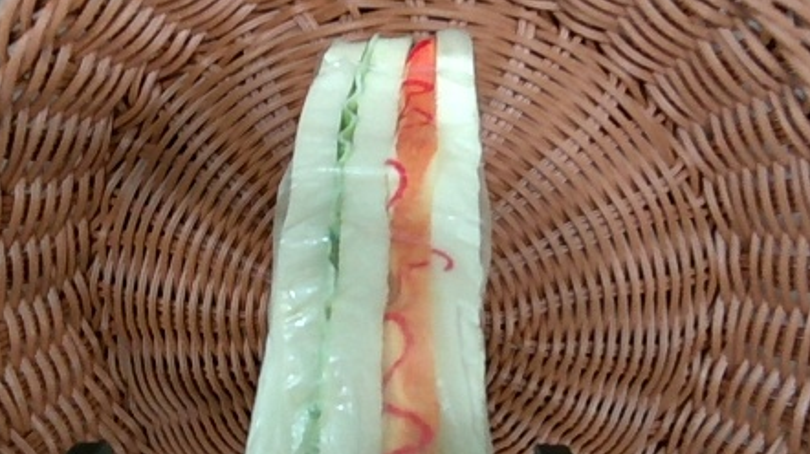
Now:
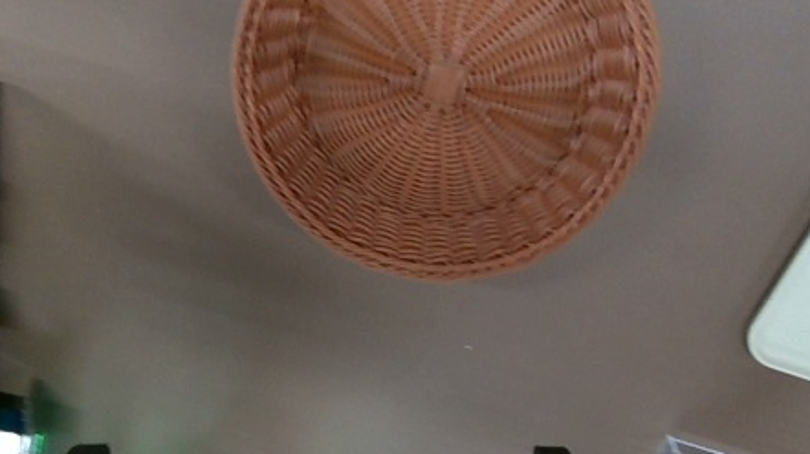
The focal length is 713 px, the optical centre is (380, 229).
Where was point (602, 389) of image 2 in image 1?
out of view
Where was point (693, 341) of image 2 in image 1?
out of view
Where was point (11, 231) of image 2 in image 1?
out of view
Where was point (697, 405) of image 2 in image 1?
out of view
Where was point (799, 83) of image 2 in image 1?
out of view
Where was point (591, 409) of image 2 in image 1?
out of view
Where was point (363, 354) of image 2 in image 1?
out of view
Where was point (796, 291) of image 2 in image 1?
out of view
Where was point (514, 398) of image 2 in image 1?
out of view
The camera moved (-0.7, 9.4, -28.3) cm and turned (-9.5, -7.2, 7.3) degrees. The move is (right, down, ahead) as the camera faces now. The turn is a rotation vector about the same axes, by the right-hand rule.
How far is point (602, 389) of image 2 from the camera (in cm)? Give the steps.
Match in image 1: out of view, so can't triangulate
Depth ≈ 64.1 cm
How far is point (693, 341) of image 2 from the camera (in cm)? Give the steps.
Match in image 1: out of view, so can't triangulate
Depth ≈ 61.1 cm
